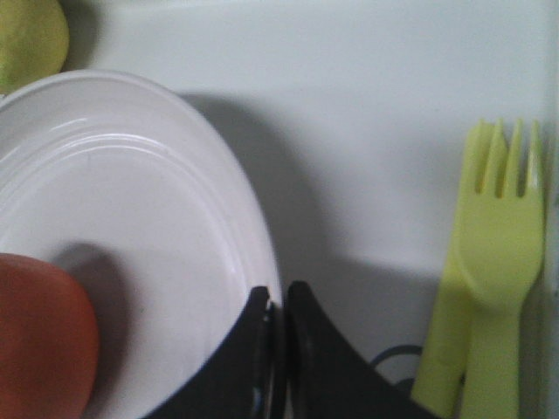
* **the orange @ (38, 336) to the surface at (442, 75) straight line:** 149 mm
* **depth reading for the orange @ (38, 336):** 122 mm
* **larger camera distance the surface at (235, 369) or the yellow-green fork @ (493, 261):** the yellow-green fork @ (493, 261)
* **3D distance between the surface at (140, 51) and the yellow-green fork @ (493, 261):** 182 mm
